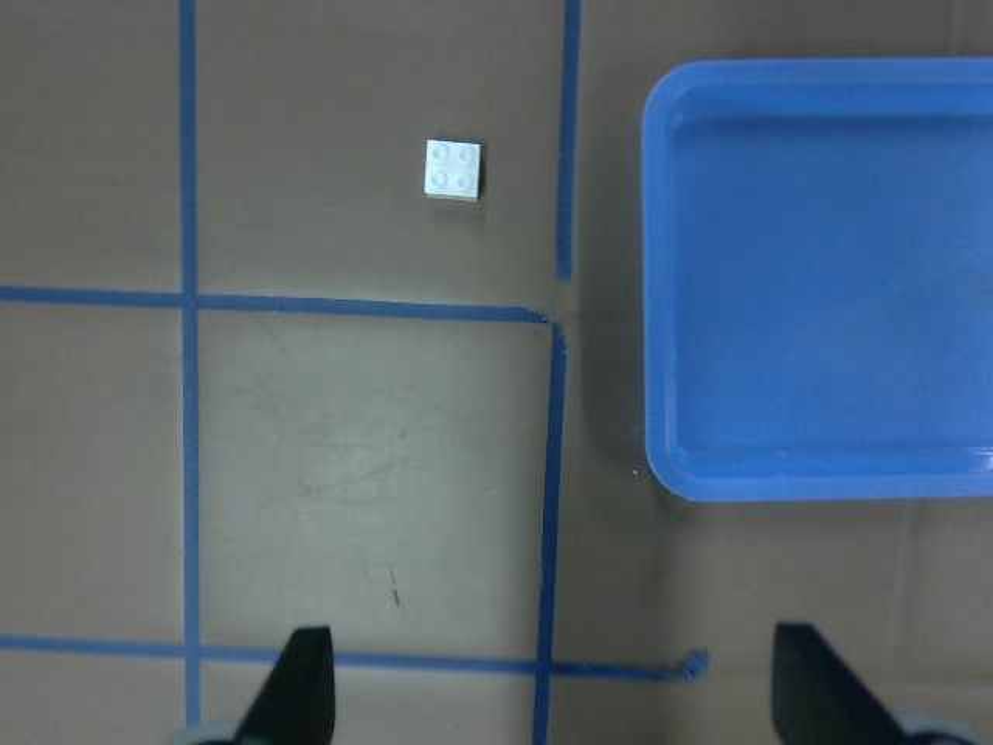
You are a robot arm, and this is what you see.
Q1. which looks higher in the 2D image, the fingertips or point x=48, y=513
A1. In the 2D image, point x=48, y=513 appears higher than the fingertips.

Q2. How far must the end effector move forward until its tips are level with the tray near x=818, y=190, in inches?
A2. 12.3 in ahead.

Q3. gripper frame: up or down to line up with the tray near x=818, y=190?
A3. Shift up.

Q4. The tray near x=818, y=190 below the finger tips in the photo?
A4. No.

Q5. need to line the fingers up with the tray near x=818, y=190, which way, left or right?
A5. I'm going with right.

